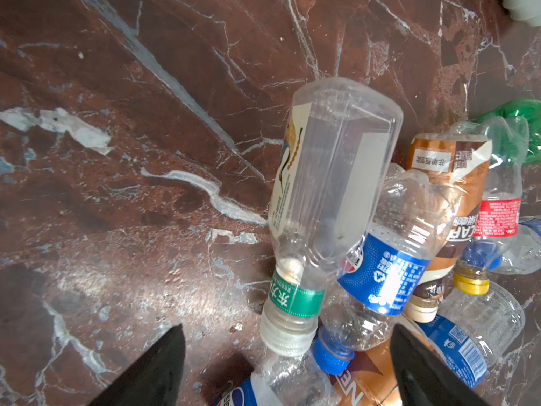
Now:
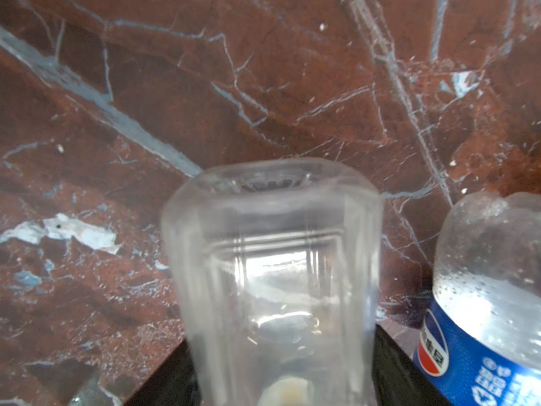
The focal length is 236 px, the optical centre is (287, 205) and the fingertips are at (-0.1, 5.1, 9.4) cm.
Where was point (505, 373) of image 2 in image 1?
[393, 258]
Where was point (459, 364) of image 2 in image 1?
[369, 259]
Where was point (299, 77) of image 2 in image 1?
[267, 62]
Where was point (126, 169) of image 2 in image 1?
[135, 86]
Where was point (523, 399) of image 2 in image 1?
[398, 273]
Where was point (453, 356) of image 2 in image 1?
[366, 256]
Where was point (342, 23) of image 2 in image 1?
[291, 41]
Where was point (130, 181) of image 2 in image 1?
[136, 96]
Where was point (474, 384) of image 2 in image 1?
[375, 269]
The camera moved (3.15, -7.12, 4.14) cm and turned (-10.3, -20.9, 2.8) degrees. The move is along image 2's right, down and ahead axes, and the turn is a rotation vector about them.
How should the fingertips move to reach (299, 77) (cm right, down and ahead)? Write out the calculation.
In image 1: (267, 62)
Lens distortion: small, but non-square pixels can throw off triangulation
Depth ≈ 9.8 cm
Right of the camera ≈ 0.5 cm
Down from the camera ≈ -4.9 cm
From the fingertips = (right, down, depth) − fingertips = (0.5, -4.9, 9.8) − (-0.1, 5.1, 9.4) = (0.6, -10.0, 0.4) cm
If I closed now, would that point be between the fingertips? no
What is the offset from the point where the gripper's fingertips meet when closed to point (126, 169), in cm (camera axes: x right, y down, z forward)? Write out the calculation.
In image 1: (135, 86)
Lens distortion: small
Corrected for the turn = (135, 86) rotated by (10.3, 20.9, -2.8) degrees = (223, 57)
Shift in y = 57 − 169 = -112 px
Pixels from centre = 57 − 205 = -148 px
Depth = (focal length × move down − pixels from centre × move ahead) ÷ shift = (236 × (-7.12) − (-148) × 4.14) ÷ (-112) = (-1680.32 − (-612.72)) ÷ (-112) = -1067.6 ÷ (-112) = 9.5 cm
Right of the camera = (x − centre x) × depth ÷ focal length = (126 − 287) × 9.5 ÷ 236 = -6.5 cm
Down from the camera = (y − centre y) × depth ÷ focal length = (169 − 205) × 9.5 ÷ 236 = -1.4 cm
From the fingertips = (right, down, depth) − fingertips = (-6.5, -1.4, 9.5) − (-0.1, 5.1, 9.4) = (-6.4, -6.5, 0.1) cm
If I closed now, would that point be between the fingertips? no
